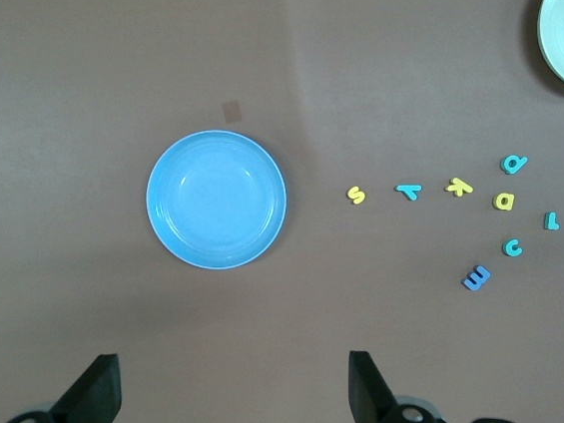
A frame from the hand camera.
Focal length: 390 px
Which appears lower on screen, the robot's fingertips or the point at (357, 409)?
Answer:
The point at (357, 409).
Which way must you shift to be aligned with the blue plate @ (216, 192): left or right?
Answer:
Left.
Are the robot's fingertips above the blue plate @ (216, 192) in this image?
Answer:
No.
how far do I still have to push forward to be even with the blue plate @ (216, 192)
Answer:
411 mm.
